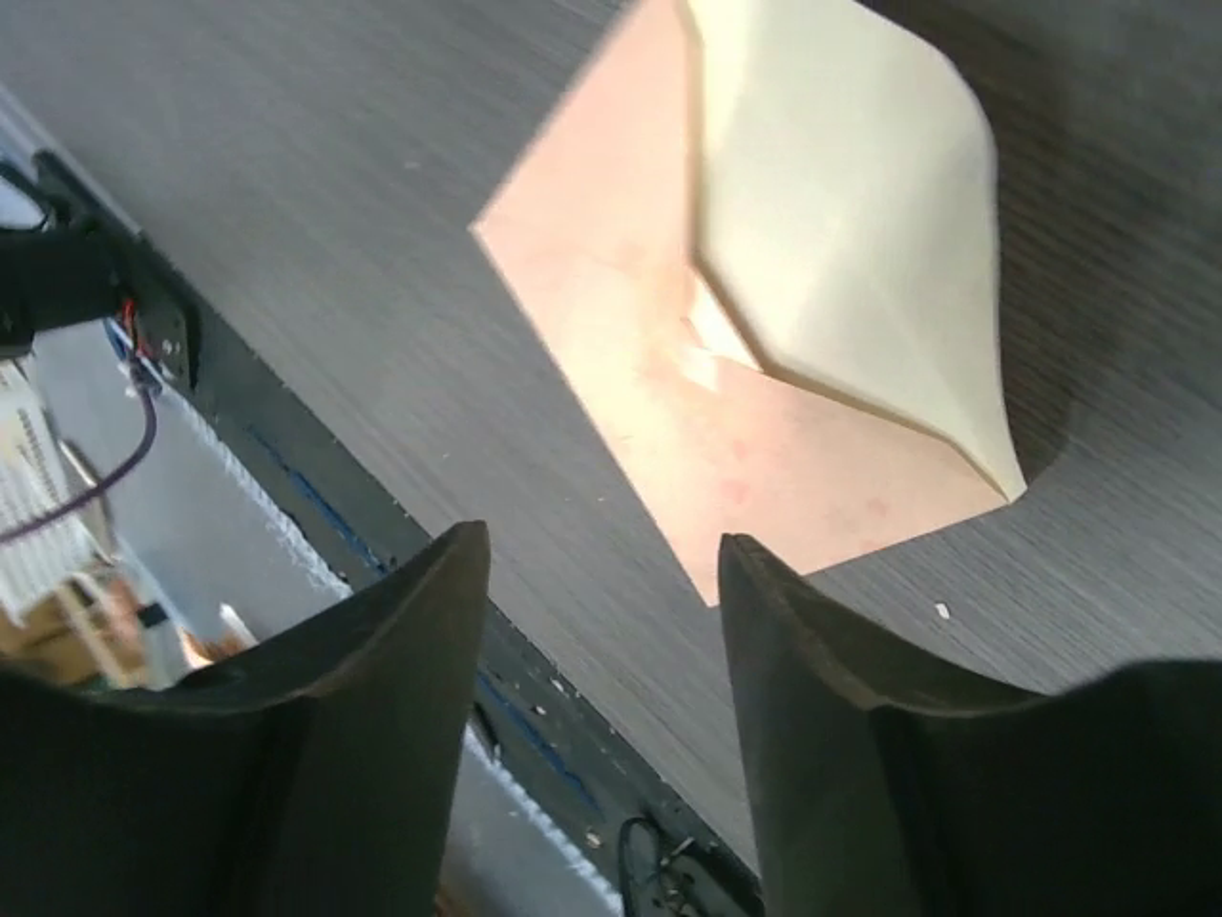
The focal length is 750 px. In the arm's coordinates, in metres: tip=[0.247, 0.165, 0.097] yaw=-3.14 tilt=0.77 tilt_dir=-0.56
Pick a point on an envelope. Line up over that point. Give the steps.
Envelope: at (778, 363)
Going straight down, the gripper lands at: (803, 409)
Offset right in the image ≈ -0.009 m
Offset up in the image ≈ 0.011 m
Image right, in the arm's axes = (cos(yaw), sin(yaw)) = (cos(-3.14), sin(-3.14)) = (-1.000, -0.002)
Image up, in the arm's axes = (-sin(yaw), cos(yaw)) = (0.002, -1.000)
Move = offset right × image right + offset up × image up = -0.009 × (-1.000, -0.002) + 0.011 × (0.002, -1.000) = (0.009, -0.011) m
Target = tip + move = (0.247, 0.165) + (0.009, -0.011) = (0.256, 0.154) m
Length of the move = √(0.009² + (-0.011)²) = 0.014 m
Lined up before the move (within 0.02 m)? 0.014 < 0.02, so yes
